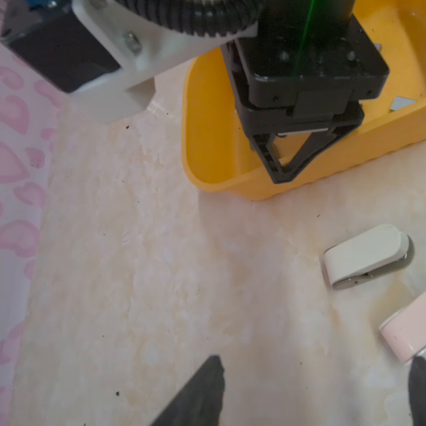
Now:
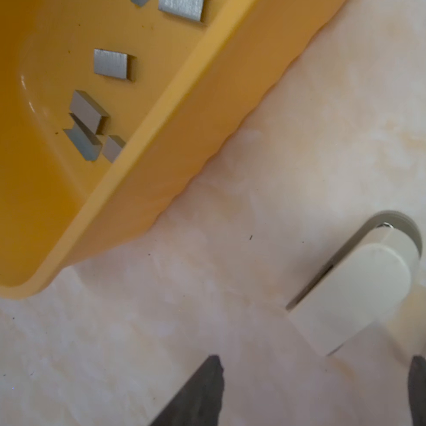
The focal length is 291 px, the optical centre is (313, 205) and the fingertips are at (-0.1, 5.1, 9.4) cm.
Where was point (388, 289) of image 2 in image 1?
[387, 248]
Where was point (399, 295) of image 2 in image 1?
[391, 254]
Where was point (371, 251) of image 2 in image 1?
[386, 227]
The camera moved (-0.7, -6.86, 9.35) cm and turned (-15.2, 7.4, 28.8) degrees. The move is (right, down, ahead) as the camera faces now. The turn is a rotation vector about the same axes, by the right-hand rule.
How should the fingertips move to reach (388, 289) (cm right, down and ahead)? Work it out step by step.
In image 1: (387, 248)
Lens distortion: small
With the camera's turn undone = (387, 248) rotated by (15.2, -7.4, -28.8) degrees = (342, 142)
Parallax in y = 142 - 289 = -147 px
Pixels from centre = 142 - 205 = -63 px
Depth = (focal length * move down - pixels from centre * move ahead) / parallax = (291 * (-6.86) - (-63) * 9.35) / (-147) = (-1996.26 - (-589.05)) / (-147) = -1407.21 / (-147) = 9.6 cm
Right of the camera ≈ 2.5 cm
Down from the camera ≈ 2.6 cm
From the fingertips = (right, down, depth) - fingertips = (2.5, 2.6, 9.6) - (-0.1, 5.1, 9.4) = (2.6, -2.5, 0.2) cm
If I closed now, would that point be between the fingertips? no
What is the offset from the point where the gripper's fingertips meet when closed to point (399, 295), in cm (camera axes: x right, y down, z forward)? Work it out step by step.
In image 1: (391, 254)
Lens distortion: small
With the camera's turn undone = (391, 254) rotated by (15.2, -7.4, -28.8) degrees = (348, 145)
Parallax in y = 145 - 295 = -150 px
Pixels from centre = 145 - 205 = -60 px
Depth = (focal length * move down - pixels from centre * move ahead) / parallax = (291 * (-6.86) - (-60) * 9.35) / (-150) = (-1996.26 - (-561)) / (-150) = -1435.26 / (-150) = 9.6 cm
Right of the camera ≈ 2.9 cm
Down from the camera ≈ 2.8 cm
From the fingertips = (right, down, depth) - fingertips = (2.9, 2.8, 9.6) - (-0.1, 5.1, 9.4) = (3.0, -2.3, 0.2) cm
If I closed now, would that point be between the fingertips? no
